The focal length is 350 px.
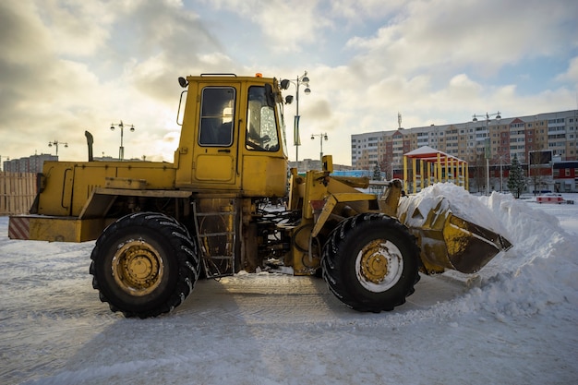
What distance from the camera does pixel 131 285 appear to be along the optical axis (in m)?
4.62

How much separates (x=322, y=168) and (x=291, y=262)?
1.50 metres

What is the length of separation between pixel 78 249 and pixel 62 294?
451 centimetres

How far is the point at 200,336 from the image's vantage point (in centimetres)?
390

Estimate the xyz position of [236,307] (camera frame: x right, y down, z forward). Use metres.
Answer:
(-0.72, 1.59, 4.88)

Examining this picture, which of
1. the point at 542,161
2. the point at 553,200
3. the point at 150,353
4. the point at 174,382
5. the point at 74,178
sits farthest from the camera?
the point at 542,161

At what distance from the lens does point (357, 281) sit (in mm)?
4578

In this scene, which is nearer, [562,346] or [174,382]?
[174,382]

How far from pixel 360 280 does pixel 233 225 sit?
6.22ft

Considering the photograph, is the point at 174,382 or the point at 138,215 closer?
the point at 174,382

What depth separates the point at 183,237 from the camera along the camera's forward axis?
4.55 meters

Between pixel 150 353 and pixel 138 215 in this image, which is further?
pixel 138 215

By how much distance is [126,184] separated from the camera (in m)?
4.91

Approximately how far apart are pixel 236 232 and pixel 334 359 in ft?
7.56

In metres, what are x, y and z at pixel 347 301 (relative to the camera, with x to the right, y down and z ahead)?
(0.75, 1.40, 4.55)

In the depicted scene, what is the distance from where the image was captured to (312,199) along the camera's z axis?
17.2 feet

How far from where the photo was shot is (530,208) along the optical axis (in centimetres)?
771

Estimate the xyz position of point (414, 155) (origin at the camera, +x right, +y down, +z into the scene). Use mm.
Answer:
(7432, -2194, 21078)

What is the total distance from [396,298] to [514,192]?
54.6 metres

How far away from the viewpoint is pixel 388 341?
3.75 metres

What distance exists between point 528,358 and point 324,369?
196 cm

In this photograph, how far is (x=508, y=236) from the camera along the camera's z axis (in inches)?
197

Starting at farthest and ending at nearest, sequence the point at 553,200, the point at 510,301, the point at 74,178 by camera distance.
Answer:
the point at 553,200, the point at 74,178, the point at 510,301
